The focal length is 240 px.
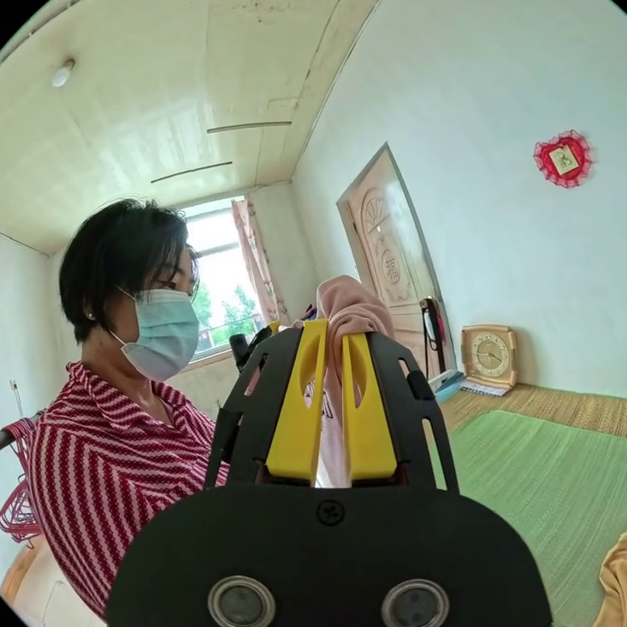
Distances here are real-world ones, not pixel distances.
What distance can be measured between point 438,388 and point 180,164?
2.95 meters

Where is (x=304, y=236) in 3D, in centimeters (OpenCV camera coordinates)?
(-13.2, -99.7, 304.7)

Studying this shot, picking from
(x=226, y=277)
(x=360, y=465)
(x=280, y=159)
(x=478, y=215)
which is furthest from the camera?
(x=226, y=277)

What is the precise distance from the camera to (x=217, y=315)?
2958mm

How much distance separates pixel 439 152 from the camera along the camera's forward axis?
3.401 ft

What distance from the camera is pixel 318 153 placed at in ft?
7.24

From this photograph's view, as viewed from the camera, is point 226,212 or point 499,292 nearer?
point 499,292

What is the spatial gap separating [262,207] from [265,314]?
1.38 metres

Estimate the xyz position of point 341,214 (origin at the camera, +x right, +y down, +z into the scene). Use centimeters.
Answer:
(25.7, -94.7, 218.4)

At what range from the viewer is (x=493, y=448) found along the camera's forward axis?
65.3 cm

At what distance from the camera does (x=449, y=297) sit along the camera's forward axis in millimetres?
1303

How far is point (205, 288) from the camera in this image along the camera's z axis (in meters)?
2.96

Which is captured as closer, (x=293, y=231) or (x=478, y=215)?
(x=478, y=215)

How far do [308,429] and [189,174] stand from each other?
2980mm

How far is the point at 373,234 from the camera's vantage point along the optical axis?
193.0cm

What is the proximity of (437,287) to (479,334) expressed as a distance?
414 mm

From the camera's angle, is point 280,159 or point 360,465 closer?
point 360,465

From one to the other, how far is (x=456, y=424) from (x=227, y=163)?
298.9 centimetres

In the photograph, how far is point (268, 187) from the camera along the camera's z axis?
9.644 ft

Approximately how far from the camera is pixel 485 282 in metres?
1.04

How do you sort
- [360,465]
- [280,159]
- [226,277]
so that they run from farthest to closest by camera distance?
[226,277] > [280,159] > [360,465]

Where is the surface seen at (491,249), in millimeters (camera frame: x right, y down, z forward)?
(863, -329, 957)

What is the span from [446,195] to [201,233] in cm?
292.9
